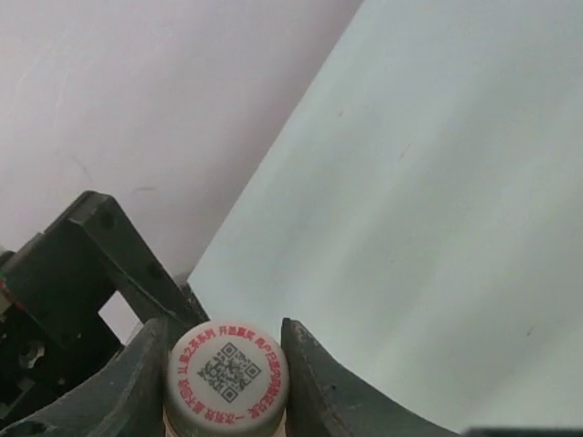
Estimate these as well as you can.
Determine how far the end effector tips are from the white cap located at <227, 375>.
approximately 1.1 in
